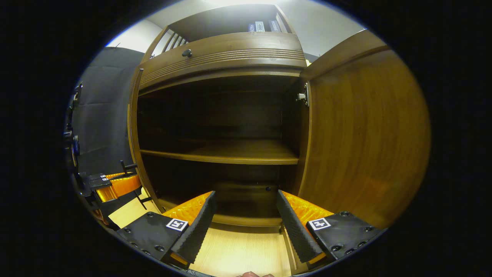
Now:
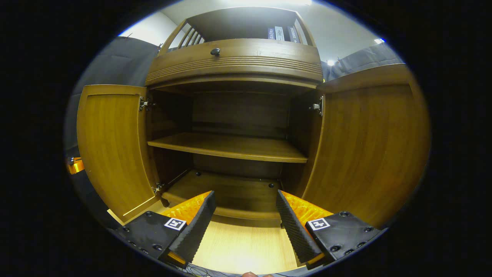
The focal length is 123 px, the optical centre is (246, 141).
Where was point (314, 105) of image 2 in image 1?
[299, 95]
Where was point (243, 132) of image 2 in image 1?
[236, 135]
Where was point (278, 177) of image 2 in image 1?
[277, 179]
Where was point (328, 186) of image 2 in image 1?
[322, 191]
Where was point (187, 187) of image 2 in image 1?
[182, 194]
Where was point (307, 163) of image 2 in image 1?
[298, 164]
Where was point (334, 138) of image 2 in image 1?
[326, 132]
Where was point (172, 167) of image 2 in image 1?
[166, 174]
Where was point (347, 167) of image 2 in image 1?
[344, 168]
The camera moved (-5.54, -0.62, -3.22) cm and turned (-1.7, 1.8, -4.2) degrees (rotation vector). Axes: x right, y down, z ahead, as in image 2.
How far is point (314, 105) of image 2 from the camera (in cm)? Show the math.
In image 1: (299, 95)
Lens distortion: too large to triangulate
Estimated depth ≈ 26.3 cm
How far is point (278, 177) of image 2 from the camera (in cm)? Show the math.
In image 1: (277, 179)
Lens distortion: too large to triangulate
Estimated depth ≈ 68.7 cm
